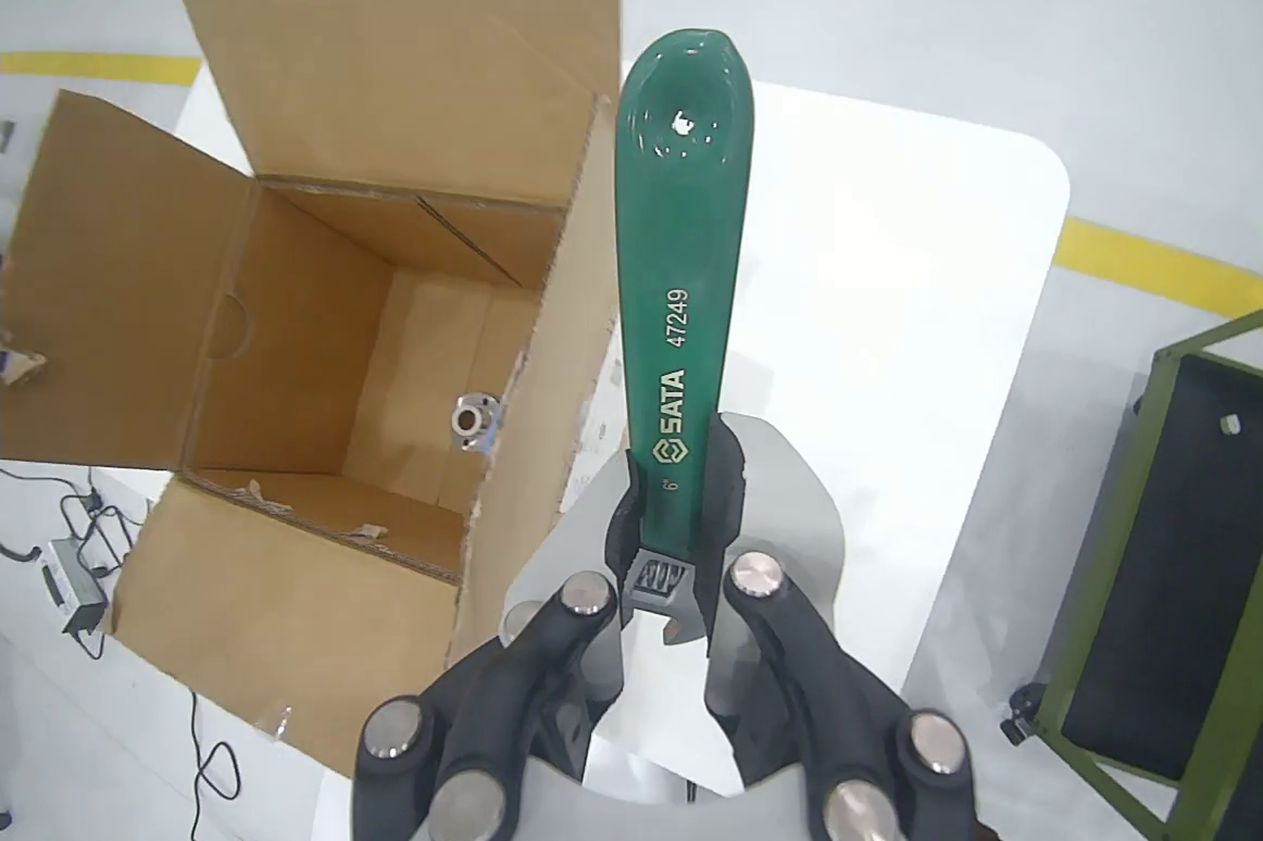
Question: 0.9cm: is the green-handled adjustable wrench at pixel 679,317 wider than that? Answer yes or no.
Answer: yes

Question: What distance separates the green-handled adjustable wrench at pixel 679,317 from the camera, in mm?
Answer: Looks like 93mm.

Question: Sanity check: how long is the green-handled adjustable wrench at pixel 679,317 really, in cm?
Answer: Probably 12.2cm.

